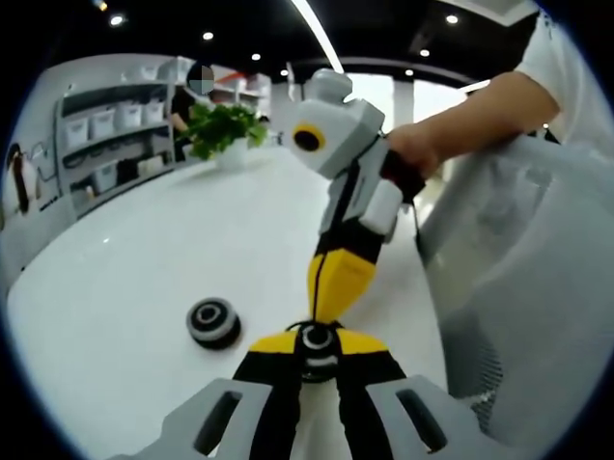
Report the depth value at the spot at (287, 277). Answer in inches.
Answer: 8.0
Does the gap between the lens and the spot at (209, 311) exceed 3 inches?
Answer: Yes.
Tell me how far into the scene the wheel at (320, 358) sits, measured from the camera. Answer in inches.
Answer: 4.1
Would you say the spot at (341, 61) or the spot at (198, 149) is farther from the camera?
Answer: spot at (341, 61)
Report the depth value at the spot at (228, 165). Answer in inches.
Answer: 30.2
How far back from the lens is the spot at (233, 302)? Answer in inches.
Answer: 6.8
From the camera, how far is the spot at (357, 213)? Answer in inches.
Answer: 4.9
